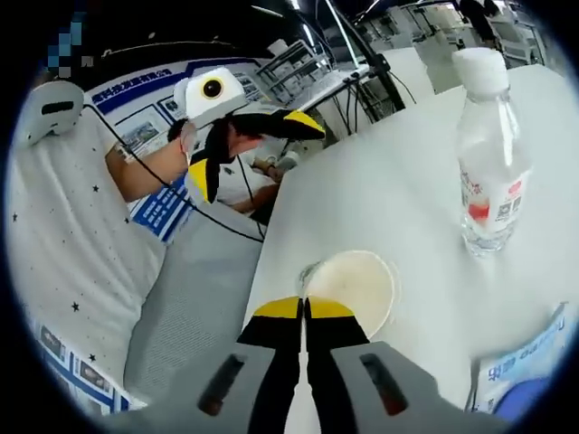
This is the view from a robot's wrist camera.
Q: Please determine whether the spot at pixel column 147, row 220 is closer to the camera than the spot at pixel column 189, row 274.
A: nope
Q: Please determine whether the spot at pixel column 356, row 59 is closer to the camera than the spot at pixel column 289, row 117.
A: nope
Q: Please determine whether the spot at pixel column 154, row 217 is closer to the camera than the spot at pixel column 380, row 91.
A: yep
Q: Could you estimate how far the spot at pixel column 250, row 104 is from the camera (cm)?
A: 21.7 cm
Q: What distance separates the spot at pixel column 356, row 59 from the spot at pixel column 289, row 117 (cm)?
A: 30.3 cm
